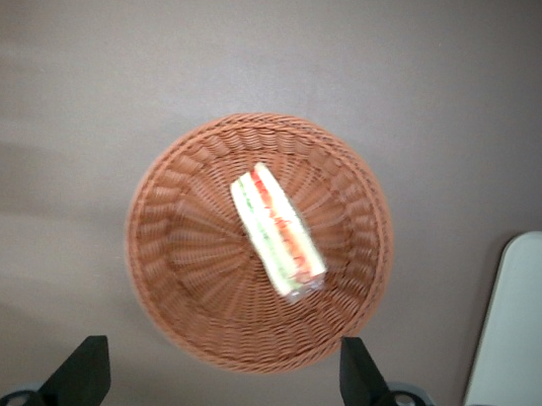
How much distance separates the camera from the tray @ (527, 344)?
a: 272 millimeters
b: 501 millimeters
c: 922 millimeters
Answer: b
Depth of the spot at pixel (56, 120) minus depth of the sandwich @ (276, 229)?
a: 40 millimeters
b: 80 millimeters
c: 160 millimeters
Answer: b
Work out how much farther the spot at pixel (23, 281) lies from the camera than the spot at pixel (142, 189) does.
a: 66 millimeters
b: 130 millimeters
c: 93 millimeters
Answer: a
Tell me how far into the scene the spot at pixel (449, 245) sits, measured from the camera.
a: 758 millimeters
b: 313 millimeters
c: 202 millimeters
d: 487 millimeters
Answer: d
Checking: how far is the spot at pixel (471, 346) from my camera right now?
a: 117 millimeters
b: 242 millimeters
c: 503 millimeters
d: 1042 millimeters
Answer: c
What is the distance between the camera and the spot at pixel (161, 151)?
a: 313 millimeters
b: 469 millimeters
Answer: b
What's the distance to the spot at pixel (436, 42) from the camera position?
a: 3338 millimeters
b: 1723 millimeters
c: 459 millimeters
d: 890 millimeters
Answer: c
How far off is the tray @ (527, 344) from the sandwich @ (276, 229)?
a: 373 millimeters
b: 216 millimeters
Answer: a
